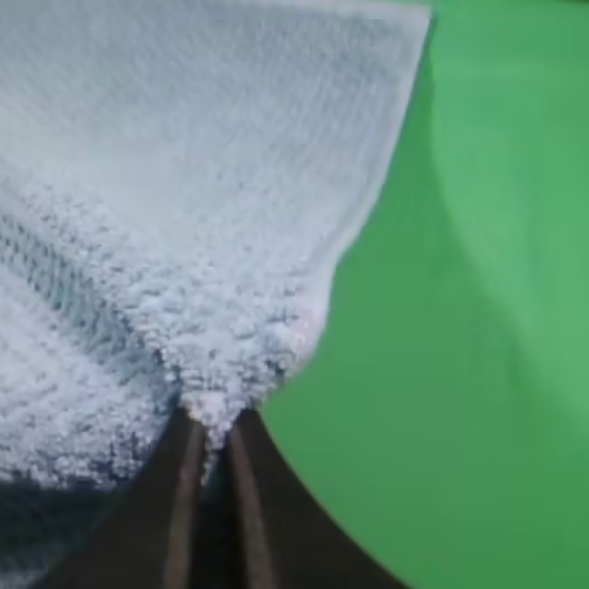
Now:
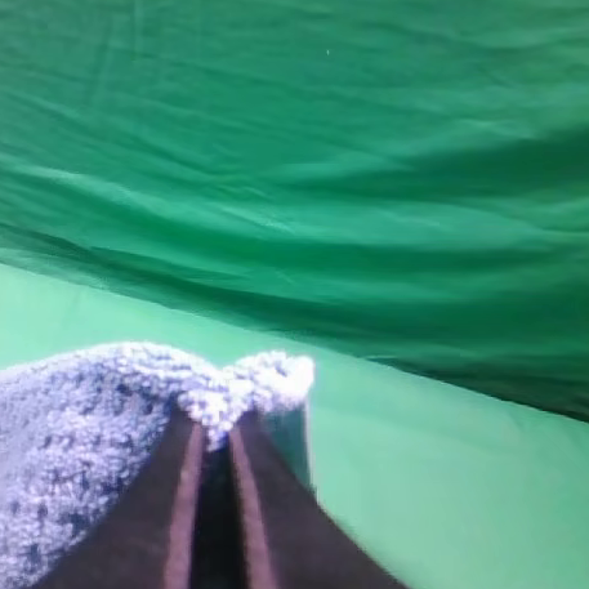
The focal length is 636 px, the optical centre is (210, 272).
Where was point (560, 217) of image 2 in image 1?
out of view
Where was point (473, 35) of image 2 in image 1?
out of view
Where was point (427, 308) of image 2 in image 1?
out of view
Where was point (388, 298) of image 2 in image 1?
out of view
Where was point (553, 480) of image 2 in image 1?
out of view
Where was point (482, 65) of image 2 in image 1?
out of view
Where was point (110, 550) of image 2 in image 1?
on the gripper
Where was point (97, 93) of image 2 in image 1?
out of view
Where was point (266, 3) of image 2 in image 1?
out of view
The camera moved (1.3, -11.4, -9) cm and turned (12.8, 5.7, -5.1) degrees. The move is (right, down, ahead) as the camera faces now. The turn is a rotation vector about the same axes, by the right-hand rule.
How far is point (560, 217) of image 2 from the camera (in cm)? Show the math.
Same point in image 1: out of view, so can't triangulate
Estimated depth ~ 37.0 cm
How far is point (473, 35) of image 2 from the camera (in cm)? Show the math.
Same point in image 1: out of view, so can't triangulate
Estimated depth ~ 31.0 cm
